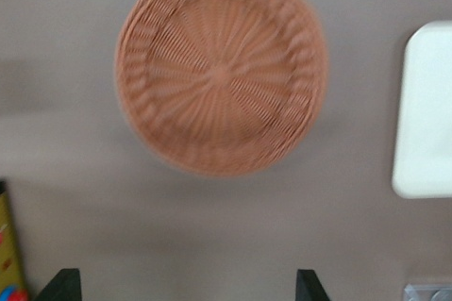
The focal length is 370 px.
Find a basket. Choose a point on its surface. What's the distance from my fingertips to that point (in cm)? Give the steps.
Where the fingertips would meet: pixel (191, 275), depth ≈ 16.3 cm
Basket: pixel (221, 68), depth ≈ 54.5 cm
Ahead = object depth - fingertip depth = 54.5 - 16.3 = 38.2 cm
Right of the fingertips ≈ 1.6 cm
Down from the fingertips ≈ -18.5 cm
Distance = √(ahead² + right² + down²) = √(38.2² + 1.6² + (-18.5)²) = 42.5 cm
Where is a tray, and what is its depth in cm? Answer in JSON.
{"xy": [443, 116], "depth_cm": 56.3}
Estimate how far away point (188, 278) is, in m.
0.667
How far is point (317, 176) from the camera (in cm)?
60.2
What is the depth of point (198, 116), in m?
0.566
